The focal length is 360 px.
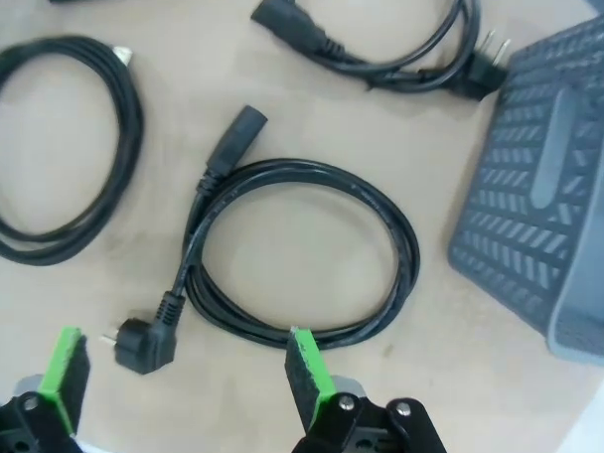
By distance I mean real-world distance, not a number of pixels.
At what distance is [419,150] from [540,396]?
0.213 m

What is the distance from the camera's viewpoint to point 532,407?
0.723 ft

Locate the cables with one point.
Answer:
[485,80]

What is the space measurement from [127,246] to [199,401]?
12.3 centimetres

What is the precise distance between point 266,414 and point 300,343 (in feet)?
0.493

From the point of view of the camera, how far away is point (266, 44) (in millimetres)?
193

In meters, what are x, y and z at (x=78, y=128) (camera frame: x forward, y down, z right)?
(0.196, -0.064, -0.142)

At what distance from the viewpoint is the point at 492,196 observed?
17.5cm

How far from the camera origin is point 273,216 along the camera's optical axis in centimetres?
21.1

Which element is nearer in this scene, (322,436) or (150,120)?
(322,436)

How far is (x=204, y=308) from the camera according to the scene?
0.209 meters

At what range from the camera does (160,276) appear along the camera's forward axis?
0.711ft

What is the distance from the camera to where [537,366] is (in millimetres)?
217

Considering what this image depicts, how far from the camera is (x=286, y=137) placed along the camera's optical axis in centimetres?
20.5

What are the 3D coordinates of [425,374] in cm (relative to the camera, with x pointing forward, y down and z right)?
(24.4, 10.9, 9.3)

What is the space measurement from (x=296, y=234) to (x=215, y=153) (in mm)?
67

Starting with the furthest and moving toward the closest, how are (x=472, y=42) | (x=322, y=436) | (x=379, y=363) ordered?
(x=379, y=363), (x=472, y=42), (x=322, y=436)

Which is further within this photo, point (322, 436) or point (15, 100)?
point (15, 100)
